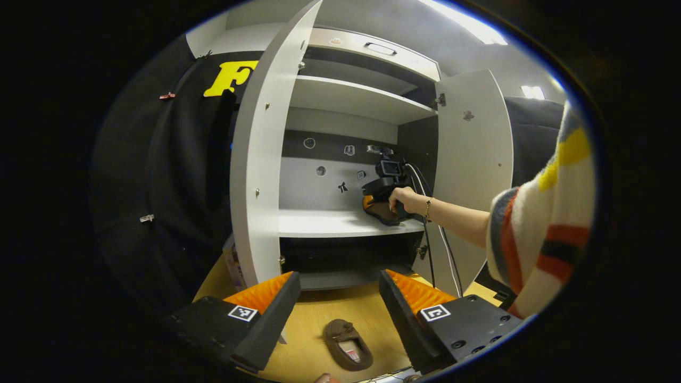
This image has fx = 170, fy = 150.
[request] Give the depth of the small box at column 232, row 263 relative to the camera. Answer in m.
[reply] 0.428 metres
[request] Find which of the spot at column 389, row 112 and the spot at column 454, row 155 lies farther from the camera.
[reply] The spot at column 389, row 112
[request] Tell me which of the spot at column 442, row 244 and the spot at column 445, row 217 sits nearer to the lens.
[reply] The spot at column 445, row 217
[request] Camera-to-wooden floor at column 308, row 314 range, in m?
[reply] 0.432 metres
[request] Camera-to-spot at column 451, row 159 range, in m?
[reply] 0.428 metres
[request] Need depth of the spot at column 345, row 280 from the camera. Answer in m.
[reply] 0.490 metres
